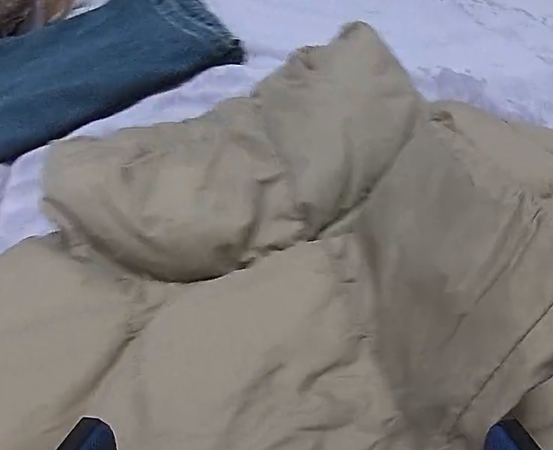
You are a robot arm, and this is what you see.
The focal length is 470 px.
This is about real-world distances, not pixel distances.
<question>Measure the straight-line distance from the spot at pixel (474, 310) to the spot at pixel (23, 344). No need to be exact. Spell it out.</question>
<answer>Twenty-one centimetres.</answer>
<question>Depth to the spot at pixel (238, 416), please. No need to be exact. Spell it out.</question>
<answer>Eighteen centimetres.</answer>
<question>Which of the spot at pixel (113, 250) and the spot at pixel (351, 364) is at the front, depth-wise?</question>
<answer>The spot at pixel (351, 364).</answer>
